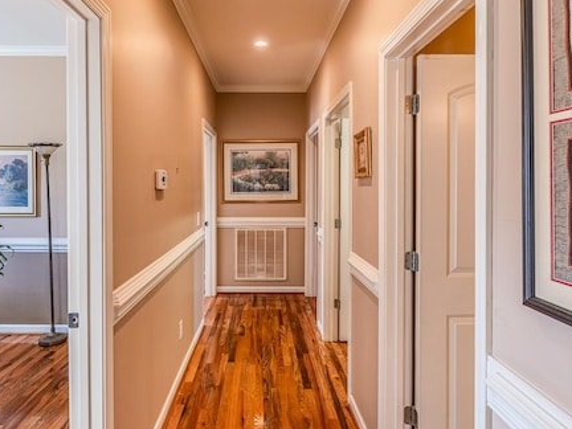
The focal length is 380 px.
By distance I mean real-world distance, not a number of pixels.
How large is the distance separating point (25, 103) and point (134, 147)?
101 inches

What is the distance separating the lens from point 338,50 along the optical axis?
2.74 meters

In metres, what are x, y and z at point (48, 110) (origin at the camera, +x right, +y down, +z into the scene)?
(-2.25, -0.98, 3.37)

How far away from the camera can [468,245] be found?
1684 millimetres

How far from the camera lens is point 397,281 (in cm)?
168

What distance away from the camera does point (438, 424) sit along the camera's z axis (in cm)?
172

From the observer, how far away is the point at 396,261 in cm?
167

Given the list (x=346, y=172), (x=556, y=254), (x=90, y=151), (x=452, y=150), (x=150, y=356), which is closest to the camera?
(x=556, y=254)

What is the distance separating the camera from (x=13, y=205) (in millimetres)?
3380

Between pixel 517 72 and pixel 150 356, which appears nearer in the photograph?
pixel 517 72

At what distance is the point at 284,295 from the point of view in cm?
485

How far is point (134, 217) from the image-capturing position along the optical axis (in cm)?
166

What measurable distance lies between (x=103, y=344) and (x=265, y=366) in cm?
182

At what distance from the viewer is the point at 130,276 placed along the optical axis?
5.28ft

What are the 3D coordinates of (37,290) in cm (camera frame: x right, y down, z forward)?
(-238, 73, 349)

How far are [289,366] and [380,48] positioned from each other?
2.32 meters

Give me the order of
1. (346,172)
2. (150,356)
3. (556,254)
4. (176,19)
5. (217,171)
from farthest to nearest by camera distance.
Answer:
(217,171), (346,172), (176,19), (150,356), (556,254)

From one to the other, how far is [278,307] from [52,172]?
9.02 feet

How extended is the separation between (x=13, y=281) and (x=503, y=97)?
13.5ft

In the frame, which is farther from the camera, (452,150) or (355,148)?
(355,148)

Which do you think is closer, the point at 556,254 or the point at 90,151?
the point at 556,254

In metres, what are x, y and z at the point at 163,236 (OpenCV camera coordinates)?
(-0.73, 0.13, 2.19)

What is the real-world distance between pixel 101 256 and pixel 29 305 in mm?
2931
